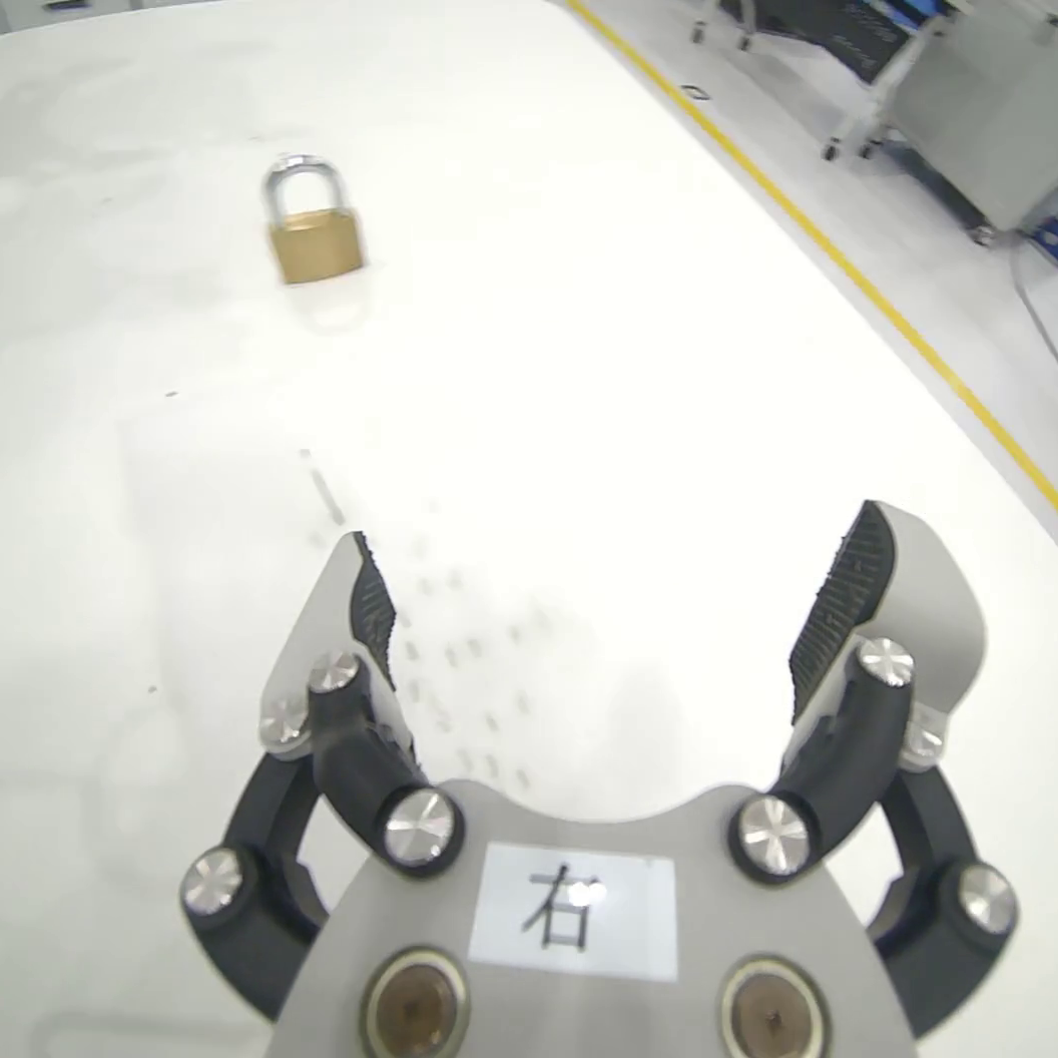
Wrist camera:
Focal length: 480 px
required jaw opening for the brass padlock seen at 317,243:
40 mm
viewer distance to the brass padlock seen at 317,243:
238 mm
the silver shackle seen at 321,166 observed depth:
213 mm
